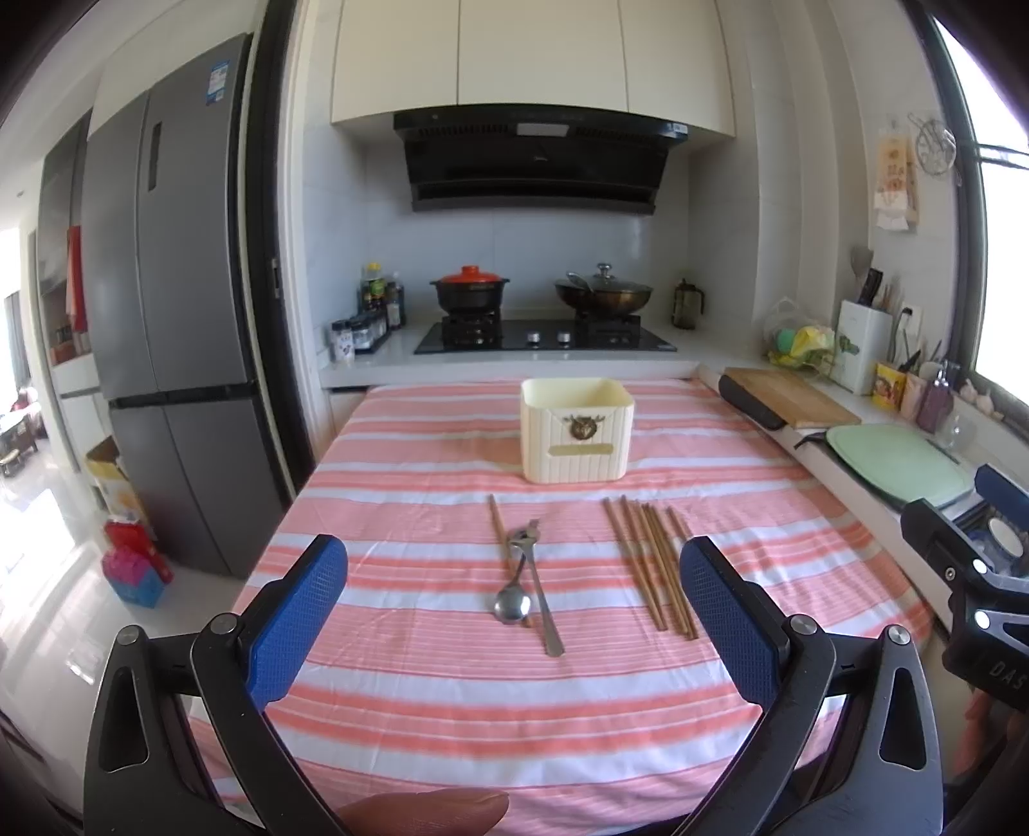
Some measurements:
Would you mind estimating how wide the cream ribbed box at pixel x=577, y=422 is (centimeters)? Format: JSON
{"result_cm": 16.3}
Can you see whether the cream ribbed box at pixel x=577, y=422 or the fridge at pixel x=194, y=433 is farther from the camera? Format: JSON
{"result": "fridge"}
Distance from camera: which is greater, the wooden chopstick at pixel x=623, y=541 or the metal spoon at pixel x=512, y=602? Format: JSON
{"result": "wooden chopstick"}
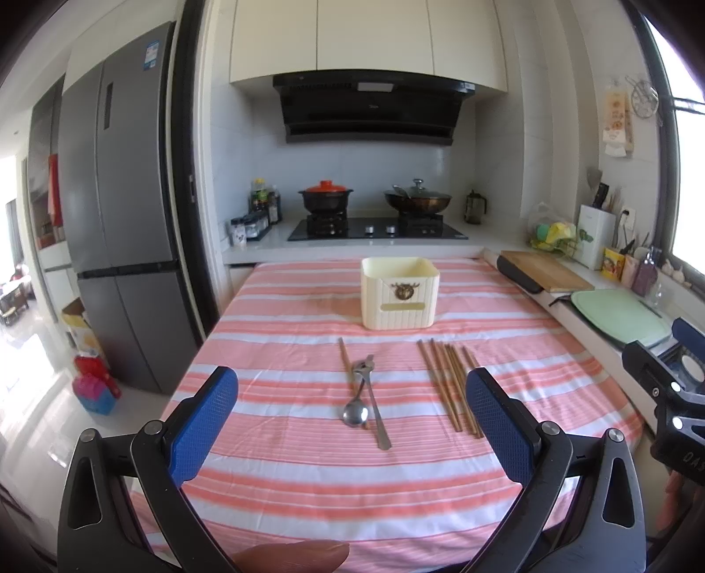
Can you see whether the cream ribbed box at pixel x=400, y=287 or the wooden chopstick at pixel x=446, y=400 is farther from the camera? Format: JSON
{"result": "cream ribbed box"}
